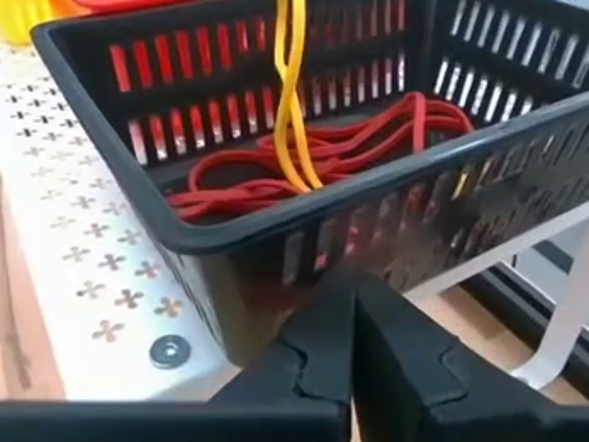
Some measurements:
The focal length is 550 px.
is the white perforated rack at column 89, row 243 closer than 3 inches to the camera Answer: No
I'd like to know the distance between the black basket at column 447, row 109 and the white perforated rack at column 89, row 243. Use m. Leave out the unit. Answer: 0.135
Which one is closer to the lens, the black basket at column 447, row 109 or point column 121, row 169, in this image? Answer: point column 121, row 169
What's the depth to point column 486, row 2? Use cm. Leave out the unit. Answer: 19.4
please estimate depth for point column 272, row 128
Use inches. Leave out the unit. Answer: 8.0
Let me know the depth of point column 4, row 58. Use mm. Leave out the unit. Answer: 266
